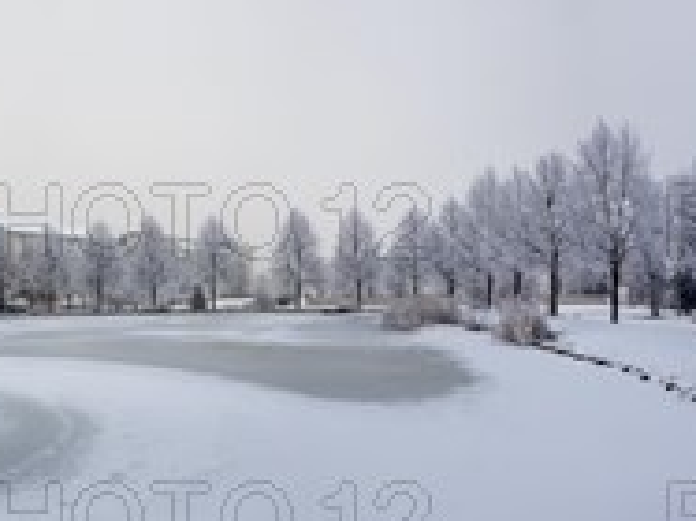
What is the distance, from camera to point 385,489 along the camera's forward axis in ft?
54.2

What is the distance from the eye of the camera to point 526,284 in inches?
3113

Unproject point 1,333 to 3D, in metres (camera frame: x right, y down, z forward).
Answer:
(-17.10, 3.58, 55.03)

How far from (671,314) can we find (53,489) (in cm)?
5487

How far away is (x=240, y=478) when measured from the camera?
16.7 metres

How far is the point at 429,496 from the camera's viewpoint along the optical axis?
16.2 m

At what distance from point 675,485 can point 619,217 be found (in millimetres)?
42860

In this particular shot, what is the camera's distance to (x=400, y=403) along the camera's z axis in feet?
77.8

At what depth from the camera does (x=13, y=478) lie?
1609 cm

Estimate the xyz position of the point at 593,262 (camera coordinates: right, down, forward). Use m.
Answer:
(12.84, 0.10, 60.75)

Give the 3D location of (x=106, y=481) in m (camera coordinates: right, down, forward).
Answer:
(-3.48, 3.17, 16.10)

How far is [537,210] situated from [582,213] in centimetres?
819

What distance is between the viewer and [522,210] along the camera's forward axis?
228 feet

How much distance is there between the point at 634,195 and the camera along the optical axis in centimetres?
5786

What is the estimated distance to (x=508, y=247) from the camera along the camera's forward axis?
69.7 meters
